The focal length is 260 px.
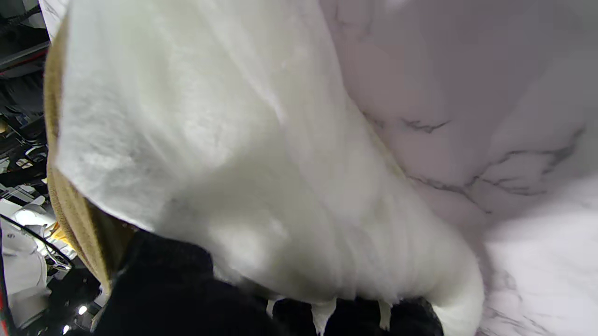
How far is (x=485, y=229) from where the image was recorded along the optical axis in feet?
0.414

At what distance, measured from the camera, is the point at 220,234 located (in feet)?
0.252

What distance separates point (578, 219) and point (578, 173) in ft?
0.078

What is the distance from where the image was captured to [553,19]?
0.221 ft

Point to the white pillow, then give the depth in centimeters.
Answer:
(233,154), 7.3 centimeters

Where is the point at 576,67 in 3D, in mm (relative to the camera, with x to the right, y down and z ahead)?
(81, -32, 71)

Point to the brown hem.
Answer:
(70, 206)

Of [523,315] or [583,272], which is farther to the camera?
[523,315]

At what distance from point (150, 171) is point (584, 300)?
20.2cm

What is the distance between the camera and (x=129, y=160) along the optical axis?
74 millimetres

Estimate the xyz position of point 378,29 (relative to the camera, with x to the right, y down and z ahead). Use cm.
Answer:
(3.1, -5.4, 9.3)

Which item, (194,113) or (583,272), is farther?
(583,272)

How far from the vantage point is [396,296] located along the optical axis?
0.091 metres

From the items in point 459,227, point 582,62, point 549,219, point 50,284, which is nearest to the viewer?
point 582,62

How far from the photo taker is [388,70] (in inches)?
3.94

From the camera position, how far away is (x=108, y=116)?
7.4cm

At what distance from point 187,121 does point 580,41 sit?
0.361ft

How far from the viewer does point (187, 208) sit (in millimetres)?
75

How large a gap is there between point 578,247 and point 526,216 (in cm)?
2.4

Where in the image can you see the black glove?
(186, 299)
